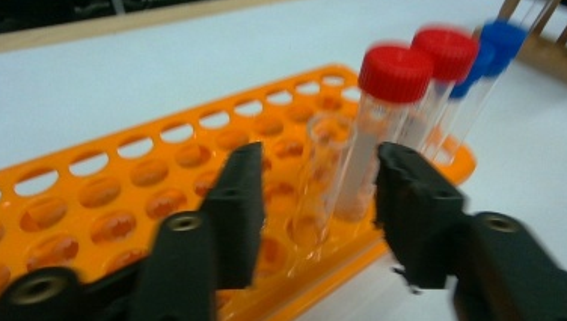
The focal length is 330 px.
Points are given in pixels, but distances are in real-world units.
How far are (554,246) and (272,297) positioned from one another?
18.5 centimetres

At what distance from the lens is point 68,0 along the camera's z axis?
1.352 m

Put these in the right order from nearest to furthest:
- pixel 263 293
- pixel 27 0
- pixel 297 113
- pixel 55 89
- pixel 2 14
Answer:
1. pixel 263 293
2. pixel 297 113
3. pixel 55 89
4. pixel 27 0
5. pixel 2 14

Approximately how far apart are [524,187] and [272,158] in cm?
18.7

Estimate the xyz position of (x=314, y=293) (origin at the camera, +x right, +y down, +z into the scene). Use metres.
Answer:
(0.014, 0.061, 0.150)

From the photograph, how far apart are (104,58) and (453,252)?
35.2cm

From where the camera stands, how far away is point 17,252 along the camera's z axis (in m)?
0.128

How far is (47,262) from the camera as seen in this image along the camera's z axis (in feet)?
0.438

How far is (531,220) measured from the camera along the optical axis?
0.681 feet

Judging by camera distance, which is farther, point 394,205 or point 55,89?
point 55,89

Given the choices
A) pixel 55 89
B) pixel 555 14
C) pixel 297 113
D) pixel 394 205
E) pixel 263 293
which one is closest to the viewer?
pixel 394 205

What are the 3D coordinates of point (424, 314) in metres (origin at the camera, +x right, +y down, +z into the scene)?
(0.071, 0.078, 0.163)

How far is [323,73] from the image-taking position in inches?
9.14

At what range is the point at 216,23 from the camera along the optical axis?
392 mm

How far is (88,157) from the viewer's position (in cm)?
17.3

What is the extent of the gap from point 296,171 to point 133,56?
0.251m

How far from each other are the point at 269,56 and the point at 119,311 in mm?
313

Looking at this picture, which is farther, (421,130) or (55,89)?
(55,89)

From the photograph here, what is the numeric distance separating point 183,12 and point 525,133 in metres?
0.429

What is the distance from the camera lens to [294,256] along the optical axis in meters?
0.131

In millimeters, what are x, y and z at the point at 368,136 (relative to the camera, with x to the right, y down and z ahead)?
(26, -7, 99)

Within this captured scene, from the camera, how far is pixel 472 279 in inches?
2.53
